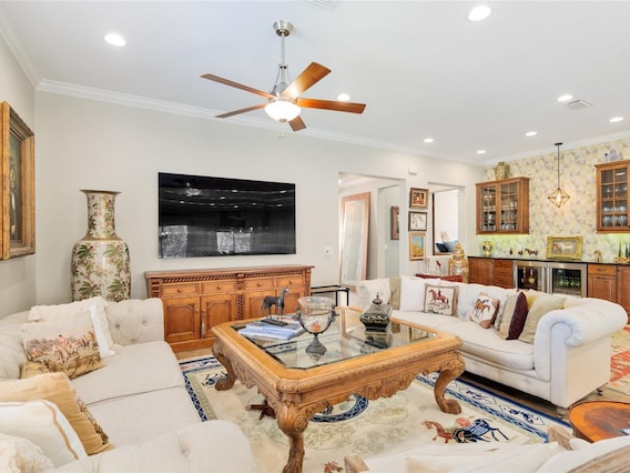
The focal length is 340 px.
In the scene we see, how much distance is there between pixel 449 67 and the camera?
3.12 meters

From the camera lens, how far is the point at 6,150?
2382mm

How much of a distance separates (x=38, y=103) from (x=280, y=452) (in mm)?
3968

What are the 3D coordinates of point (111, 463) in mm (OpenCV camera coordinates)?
(-585, 654, 989)

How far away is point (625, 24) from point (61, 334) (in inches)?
176

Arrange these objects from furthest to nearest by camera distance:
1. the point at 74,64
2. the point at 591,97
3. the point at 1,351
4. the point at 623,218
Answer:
the point at 623,218, the point at 591,97, the point at 74,64, the point at 1,351

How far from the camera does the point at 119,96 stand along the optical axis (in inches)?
149

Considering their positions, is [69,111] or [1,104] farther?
[69,111]

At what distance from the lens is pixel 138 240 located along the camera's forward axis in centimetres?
393

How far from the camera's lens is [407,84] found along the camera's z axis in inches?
137

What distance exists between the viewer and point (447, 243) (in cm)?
751

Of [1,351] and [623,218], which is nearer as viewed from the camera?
[1,351]

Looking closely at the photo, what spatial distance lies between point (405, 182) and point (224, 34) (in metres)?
4.09

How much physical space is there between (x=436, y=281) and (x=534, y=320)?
1209mm

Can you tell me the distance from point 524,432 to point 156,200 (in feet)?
13.4

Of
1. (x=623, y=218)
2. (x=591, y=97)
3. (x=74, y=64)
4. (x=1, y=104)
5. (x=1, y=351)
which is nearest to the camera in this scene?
(x=1, y=351)

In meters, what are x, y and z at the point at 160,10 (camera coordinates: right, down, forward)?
(-1.08, -1.58, 2.40)

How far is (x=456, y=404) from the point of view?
238 centimetres

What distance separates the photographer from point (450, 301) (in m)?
3.56

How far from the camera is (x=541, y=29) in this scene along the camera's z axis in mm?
2547

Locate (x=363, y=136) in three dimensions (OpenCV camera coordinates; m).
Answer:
(0.76, -1.57, 5.26)

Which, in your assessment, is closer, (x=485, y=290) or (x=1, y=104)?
(x=1, y=104)

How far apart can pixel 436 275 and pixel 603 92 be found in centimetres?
359
